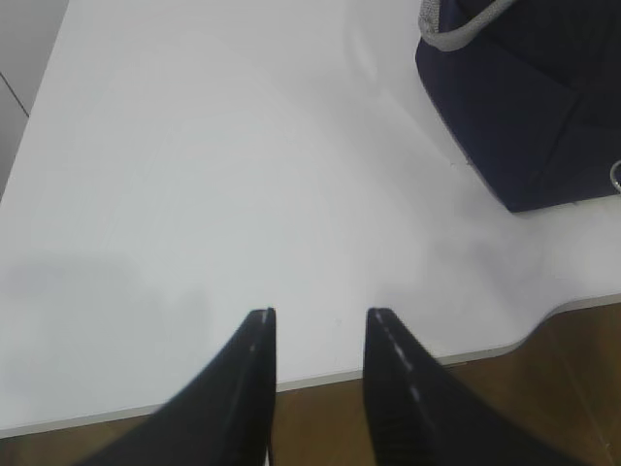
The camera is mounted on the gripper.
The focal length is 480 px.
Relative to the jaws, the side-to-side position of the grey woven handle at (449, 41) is 0.102 m right.
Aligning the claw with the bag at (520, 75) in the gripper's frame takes 0.144 m right and 0.044 m up.
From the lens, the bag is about 0.340 m away.
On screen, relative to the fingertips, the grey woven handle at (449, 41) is higher.
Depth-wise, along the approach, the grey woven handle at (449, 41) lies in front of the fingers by 0.290 m.
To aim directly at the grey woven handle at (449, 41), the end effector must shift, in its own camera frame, up.
